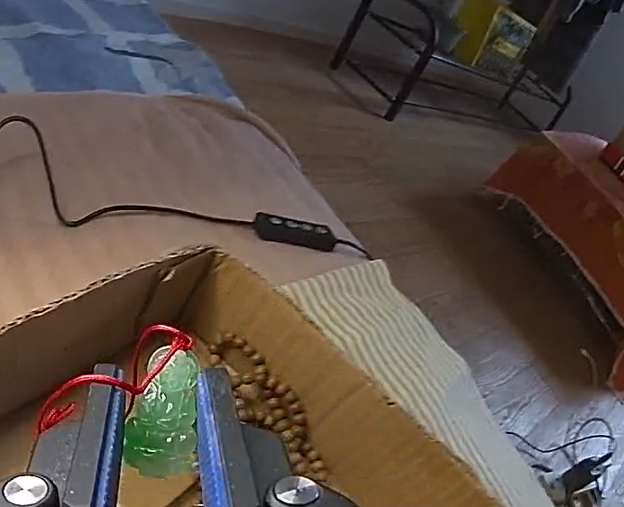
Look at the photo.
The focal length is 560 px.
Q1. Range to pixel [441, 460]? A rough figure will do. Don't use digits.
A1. two hundred sixty-four millimetres

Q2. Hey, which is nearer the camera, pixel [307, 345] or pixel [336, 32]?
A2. pixel [307, 345]

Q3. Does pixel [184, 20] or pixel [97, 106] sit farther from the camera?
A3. pixel [184, 20]

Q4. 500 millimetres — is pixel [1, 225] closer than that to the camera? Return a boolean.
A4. true

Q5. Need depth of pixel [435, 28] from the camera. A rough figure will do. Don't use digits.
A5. one thousand six hundred forty-six millimetres

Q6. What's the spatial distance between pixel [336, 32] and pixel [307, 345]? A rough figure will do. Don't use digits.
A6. two thousand ninety-eight millimetres

